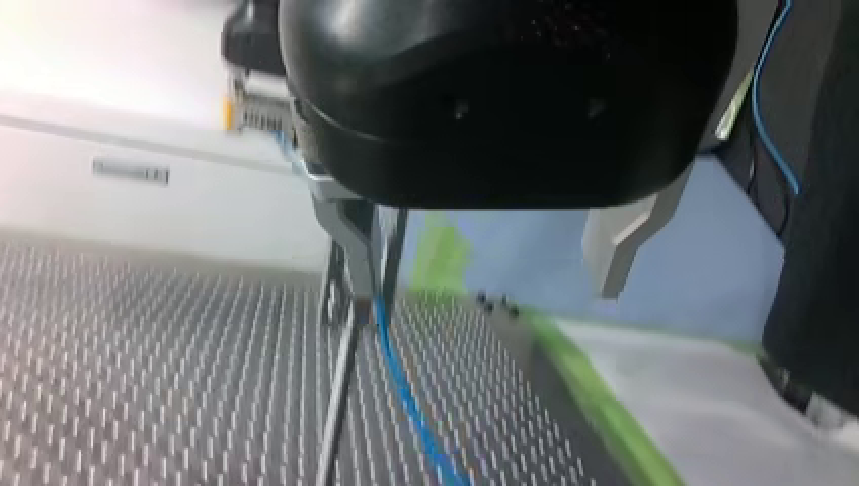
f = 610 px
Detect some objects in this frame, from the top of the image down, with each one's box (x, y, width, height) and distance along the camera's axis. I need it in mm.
- white drawer cabinet: [0, 126, 326, 145], 1072 mm
- green tape: [411, 213, 61, 81], 726 mm
- metal rod: [316, 300, 55, 186], 263 mm
- green tape: [525, 312, 158, 174], 435 mm
- green tape: [569, 316, 197, 42], 780 mm

